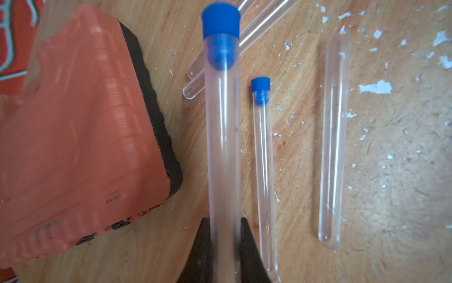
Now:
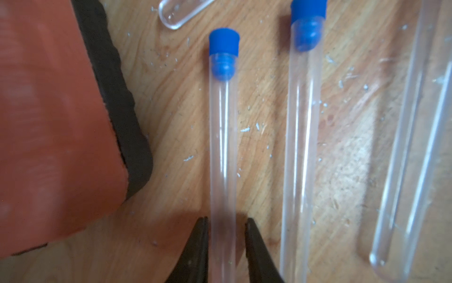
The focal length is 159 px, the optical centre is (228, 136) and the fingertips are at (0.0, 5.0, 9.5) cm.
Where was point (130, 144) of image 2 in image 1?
[170, 165]
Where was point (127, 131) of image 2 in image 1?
[168, 158]
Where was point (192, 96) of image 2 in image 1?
[203, 135]
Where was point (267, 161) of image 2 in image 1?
[249, 172]
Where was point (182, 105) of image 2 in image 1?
[198, 140]
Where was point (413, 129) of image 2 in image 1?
[333, 146]
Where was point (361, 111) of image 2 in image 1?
[302, 137]
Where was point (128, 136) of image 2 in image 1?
[169, 160]
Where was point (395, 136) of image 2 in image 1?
[322, 151]
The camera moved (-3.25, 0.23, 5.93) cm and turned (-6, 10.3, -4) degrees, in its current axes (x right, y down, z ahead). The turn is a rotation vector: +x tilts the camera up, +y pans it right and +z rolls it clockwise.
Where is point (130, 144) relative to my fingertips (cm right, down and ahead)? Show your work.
Same point in image 1: (170, 165)
Lens distortion: small
With the camera's turn undone = (170, 165) rotated by (6, -10.3, 4) degrees = (134, 144)
Shift in x = 134 - 130 = 4 px, too small to triangulate
Depth ≈ 8.3 cm
Right of the camera = (x - centre x) · depth / focal length = (130 - 228) · 8.3 / 159 = -5.1 cm
Down from the camera = (y - centre y) · depth / focal length = (144 - 136) · 8.3 / 159 = 0.4 cm
From the fingertips = (right, down, depth) - fingertips = (-5.1, 0.4, 8.3) - (0.0, 5.0, 9.5) = (-5.1, -4.6, -1.2) cm
Would the fingertips close on that exact spot? no
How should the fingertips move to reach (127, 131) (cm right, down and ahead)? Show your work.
Same point in image 1: (168, 158)
Lens distortion: small
With the camera's turn undone = (168, 158) rotated by (6, -10.3, 4) degrees = (132, 137)
Shift in y = 137 - 131 = 6 px, too small to triangulate
Depth ≈ 8.5 cm
Right of the camera = (x - centre x) · depth / focal length = (127 - 228) · 8.5 / 159 = -5.4 cm
Down from the camera = (y - centre y) · depth / focal length = (131 - 136) · 8.5 / 159 = -0.3 cm
From the fingertips = (right, down, depth) - fingertips = (-5.4, -0.3, 8.5) - (0.0, 5.0, 9.5) = (-5.4, -5.3, -1.0) cm
Would the fingertips close on that exact spot? no
